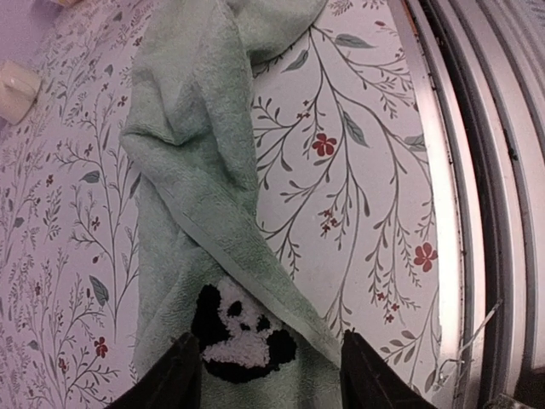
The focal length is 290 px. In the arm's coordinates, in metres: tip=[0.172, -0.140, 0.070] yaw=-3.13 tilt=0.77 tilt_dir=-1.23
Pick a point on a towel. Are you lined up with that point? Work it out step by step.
Towel: at (195, 170)
Spot straight below the gripper: (300, 326)
Error right in the picture ≈ -0.063 m
Error up in the picture ≈ 0.091 m
Picture right, in the arm's axes = (cos(yaw), sin(yaw)) = (cos(-3.13), sin(-3.13)) = (-1.000, -0.012)
Picture up, in the arm's axes = (-sin(yaw), cos(yaw)) = (0.012, -1.000)
Move = error right * picture right + error up * picture up = -0.063 * (-1.000, -0.012) + 0.091 * (0.012, -1.000) = (0.064, -0.090) m
New position = tip + move = (0.172, -0.140) + (0.064, -0.090) = (0.236, -0.230) m
Distance to move = sqrt(0.064^2 + (-0.090)^2) = 0.110 m
Lined up (within 0.02 m)? 0.110 >= 0.02, so no
